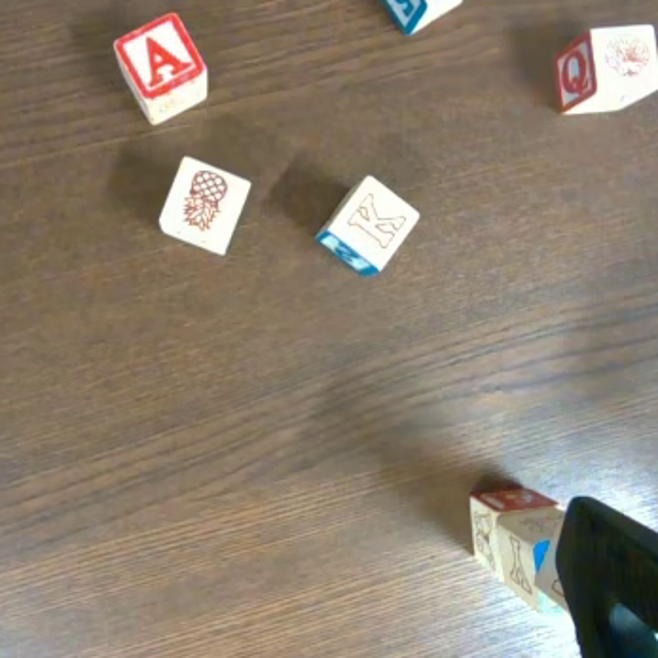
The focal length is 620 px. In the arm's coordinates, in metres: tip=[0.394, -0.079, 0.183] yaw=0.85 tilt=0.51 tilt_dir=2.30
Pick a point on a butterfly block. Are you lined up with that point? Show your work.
Butterfly block: at (160, 61)
Where the gripper would land: (232, 411)
Error right in the picture ≈ -0.033 m
Error up in the picture ≈ 0.151 m
Picture right, in the arm's axes = (cos(yaw), sin(yaw)) = (cos(0.85), sin(0.85)) = (0.660, 0.751)
Picture up, in the arm's axes = (-sin(yaw), cos(yaw)) = (-0.751, 0.660)
Move = error right * picture right + error up * picture up = -0.033 * (0.660, 0.751) + 0.151 * (-0.751, 0.660) = (-0.135, 0.075) m
Goal = tip + move = (0.394, -0.079) + (-0.135, 0.075) = (0.259, -0.004) m
Length of the move = sqrt((-0.135)^2 + 0.075^2) = 0.154 m
Lined up (within 0.02 m)? 0.154 >= 0.02, so no
